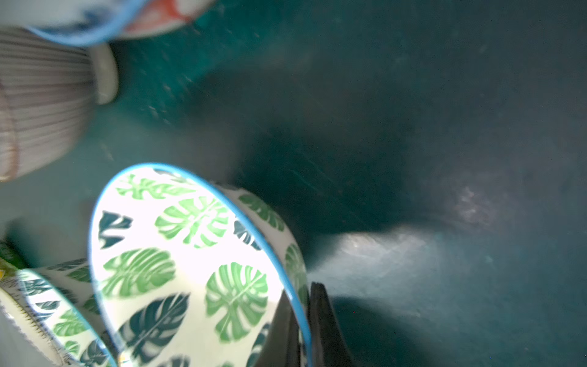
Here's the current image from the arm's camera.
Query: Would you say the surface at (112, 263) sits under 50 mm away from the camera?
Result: no
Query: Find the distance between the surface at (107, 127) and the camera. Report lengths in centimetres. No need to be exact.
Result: 16 cm or so.
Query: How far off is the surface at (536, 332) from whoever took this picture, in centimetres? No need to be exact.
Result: About 10 cm from the camera.
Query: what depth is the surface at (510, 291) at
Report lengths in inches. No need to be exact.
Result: It's roughly 4 in from the lens.
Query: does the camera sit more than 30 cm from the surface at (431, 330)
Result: no
